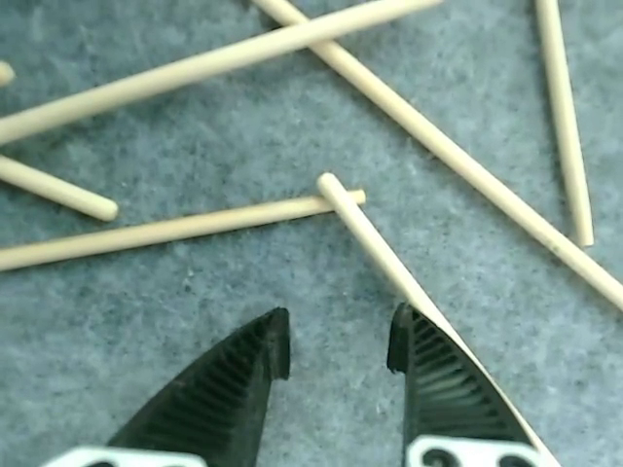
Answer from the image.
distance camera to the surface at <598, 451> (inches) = 5.4
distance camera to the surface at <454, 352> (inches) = 4.0
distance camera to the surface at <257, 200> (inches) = 4.8
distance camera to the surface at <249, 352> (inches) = 4.0
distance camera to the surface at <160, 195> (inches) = 4.6
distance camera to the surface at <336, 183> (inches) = 4.8
